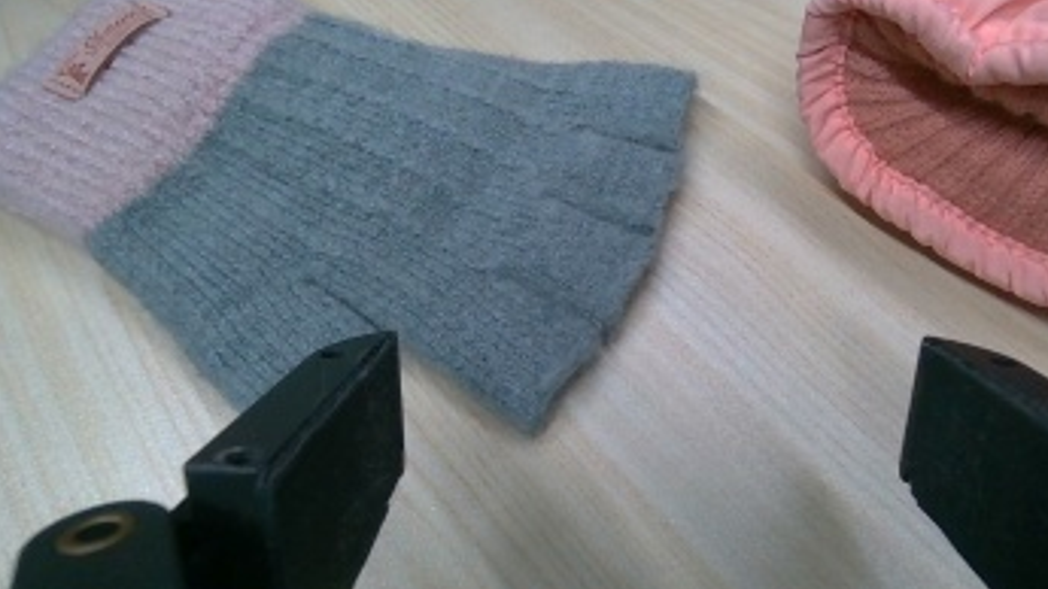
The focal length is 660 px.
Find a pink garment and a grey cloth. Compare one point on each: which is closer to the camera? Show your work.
Pink garment: pixel (1016, 80), depth ≈ 11.1 cm
Grey cloth: pixel (420, 189), depth ≈ 14.6 cm
Compare the depths: 11.1 < 14.6
Closer to the camera: pink garment
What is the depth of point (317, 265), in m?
0.139
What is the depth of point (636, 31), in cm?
17.9
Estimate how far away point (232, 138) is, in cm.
15.5
